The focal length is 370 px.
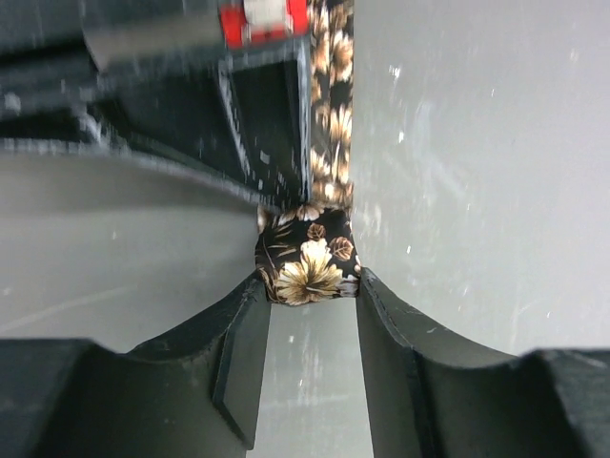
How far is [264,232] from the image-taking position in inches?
5.89

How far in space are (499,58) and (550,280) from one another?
4.59 inches

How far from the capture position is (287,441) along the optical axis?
0.625 feet

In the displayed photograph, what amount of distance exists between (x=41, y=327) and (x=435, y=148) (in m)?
0.202

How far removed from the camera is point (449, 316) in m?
0.192

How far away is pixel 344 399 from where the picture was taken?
0.191 metres

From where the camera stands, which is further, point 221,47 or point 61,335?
point 61,335

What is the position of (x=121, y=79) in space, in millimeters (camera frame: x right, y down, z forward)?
(-45, -36, 88)

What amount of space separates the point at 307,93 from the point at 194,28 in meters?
0.044

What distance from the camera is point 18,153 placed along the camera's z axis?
0.158m

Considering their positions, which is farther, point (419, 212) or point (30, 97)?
point (419, 212)

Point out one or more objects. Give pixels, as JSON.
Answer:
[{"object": "patterned tie", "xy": [305, 268]}]

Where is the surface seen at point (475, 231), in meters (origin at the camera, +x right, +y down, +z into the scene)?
(0.083, 0.001, 0.187)

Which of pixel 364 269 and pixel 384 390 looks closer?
pixel 384 390

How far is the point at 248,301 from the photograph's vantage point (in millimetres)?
106

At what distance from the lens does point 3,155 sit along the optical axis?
157 millimetres

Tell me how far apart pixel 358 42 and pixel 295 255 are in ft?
0.340

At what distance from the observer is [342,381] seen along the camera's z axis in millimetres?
190
